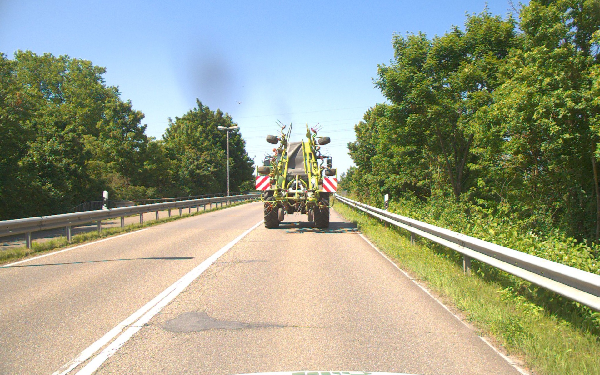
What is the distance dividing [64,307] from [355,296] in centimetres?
373

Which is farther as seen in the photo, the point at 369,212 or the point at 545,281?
the point at 369,212

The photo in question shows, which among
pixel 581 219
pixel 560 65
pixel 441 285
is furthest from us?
pixel 581 219

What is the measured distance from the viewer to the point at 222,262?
9.94m

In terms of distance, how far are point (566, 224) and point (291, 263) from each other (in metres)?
8.43

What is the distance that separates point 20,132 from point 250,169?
5116 cm

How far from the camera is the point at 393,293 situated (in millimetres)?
7088

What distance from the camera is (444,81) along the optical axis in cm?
2084

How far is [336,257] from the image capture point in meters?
10.7

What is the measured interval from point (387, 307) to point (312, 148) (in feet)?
31.2

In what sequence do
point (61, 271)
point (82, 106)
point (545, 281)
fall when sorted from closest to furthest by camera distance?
point (545, 281) < point (61, 271) < point (82, 106)

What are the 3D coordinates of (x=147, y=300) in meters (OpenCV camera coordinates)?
(-2.04, 1.44, 6.54)

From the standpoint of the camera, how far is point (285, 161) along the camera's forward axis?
1594 centimetres

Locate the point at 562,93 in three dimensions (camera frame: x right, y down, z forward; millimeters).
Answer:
(5888, -1981, 11510)

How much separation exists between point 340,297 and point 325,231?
392 inches

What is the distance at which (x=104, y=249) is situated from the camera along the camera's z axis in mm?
11897

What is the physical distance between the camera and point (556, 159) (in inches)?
515

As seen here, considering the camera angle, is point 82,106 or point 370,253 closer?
point 370,253

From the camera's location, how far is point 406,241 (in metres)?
11.2

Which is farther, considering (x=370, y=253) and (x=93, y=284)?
(x=370, y=253)

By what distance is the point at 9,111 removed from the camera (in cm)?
1793

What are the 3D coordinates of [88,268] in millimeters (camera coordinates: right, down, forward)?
(-3899, 1440, 9101)

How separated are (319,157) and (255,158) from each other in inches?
2074
